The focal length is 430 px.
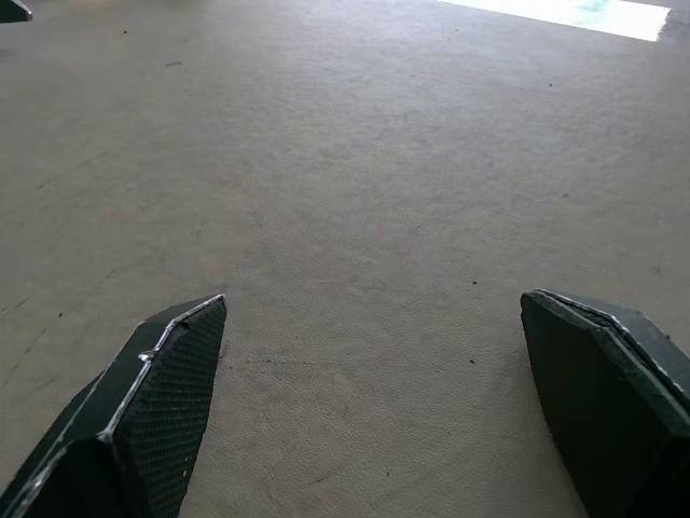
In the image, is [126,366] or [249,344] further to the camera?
[249,344]

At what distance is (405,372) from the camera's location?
0.097 metres

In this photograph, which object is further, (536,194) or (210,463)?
(536,194)

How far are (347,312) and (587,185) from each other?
0.096m

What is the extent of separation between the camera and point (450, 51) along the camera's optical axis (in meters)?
0.222

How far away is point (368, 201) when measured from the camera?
0.138 meters

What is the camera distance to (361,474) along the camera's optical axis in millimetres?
83

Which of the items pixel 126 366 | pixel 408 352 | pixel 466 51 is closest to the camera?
pixel 126 366

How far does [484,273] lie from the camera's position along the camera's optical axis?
0.116 meters

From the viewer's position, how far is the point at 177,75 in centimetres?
21.2

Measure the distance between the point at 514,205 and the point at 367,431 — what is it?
3.40 inches

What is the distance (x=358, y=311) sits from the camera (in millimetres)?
109

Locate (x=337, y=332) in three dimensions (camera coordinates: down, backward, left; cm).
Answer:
(1.8, -10.5, 0.0)

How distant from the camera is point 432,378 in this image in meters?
0.096

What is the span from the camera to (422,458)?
0.277 feet

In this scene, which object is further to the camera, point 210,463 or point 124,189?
point 124,189

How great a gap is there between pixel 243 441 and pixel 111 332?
4.6 centimetres

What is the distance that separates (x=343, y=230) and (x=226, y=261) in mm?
35

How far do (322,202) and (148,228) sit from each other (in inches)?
2.19

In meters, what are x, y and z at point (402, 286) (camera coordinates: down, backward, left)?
(0.008, -0.114, -0.017)

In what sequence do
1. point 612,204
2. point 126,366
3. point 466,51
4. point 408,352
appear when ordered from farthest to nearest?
point 466,51 → point 612,204 → point 408,352 → point 126,366

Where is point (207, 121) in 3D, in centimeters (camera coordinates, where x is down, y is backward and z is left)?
(-5.7, -17.8, 5.4)

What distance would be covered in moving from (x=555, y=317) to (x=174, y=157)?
14.0 centimetres
